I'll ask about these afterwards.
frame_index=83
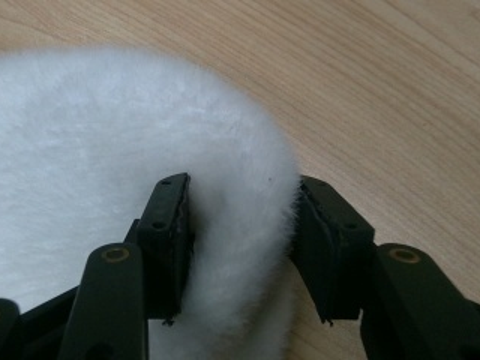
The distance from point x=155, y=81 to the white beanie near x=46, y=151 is 4.3 centimetres.
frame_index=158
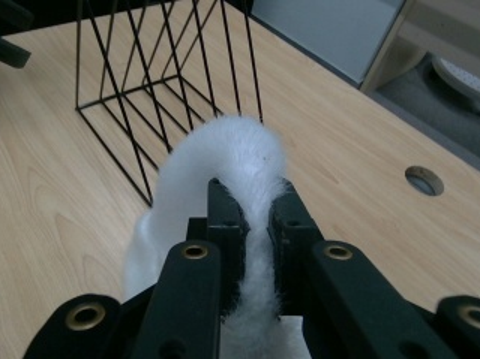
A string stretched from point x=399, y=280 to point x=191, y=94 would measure 34.0 centimetres.
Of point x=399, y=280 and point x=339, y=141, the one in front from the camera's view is point x=399, y=280.
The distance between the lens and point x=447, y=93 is 173.5 centimetres.
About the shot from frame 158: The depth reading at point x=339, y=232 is 35.4 centimetres.
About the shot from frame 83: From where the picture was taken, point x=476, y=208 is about 11.9 centimetres away.
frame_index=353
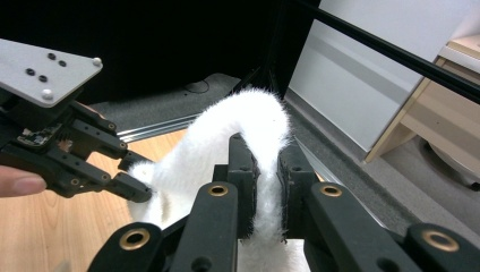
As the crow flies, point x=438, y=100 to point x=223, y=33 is 121.3 centimetres.
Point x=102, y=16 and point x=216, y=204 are 139.7 centimetres apart.
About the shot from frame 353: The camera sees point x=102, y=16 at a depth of 115.6 centimetres.
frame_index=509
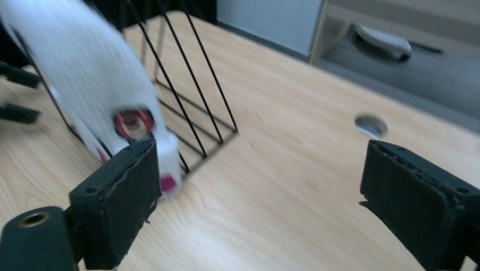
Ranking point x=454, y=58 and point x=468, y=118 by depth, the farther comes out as point x=454, y=58.
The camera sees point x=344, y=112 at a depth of 39.4 centimetres.
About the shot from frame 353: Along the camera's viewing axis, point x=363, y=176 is 139.0 centimetres out.
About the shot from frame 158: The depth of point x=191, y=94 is 45.7 centimetres.
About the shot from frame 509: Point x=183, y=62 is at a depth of 47.7 centimetres.
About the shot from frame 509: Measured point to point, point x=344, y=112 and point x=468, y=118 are 132.4 centimetres apart.
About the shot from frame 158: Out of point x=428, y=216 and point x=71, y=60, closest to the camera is point x=428, y=216.
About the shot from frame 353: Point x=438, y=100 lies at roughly 109.0 centimetres from the camera.
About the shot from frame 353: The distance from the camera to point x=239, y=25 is 157.9 centimetres.
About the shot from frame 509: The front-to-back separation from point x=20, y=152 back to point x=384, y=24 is 84.8 centimetres.
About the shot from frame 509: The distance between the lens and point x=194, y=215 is 27.3 centimetres.
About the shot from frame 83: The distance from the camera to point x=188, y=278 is 8.8 centimetres.
